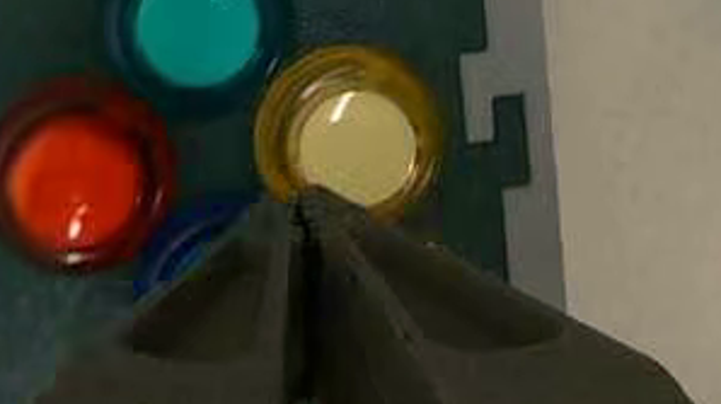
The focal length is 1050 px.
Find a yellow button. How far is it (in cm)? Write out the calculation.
Pixel: (349, 134)
Edges: (258, 111), (442, 142)
Apparent span = √((442 − 258)² + (142 − 111)²) = 187 px
Actual span ≈ 3.2 cm
Depth = focal length × actual span / apparent span = 1050 × 3.2 / 187 = 18.0 cm
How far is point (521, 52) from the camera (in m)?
0.18
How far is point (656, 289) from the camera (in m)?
0.28
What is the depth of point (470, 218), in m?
0.19
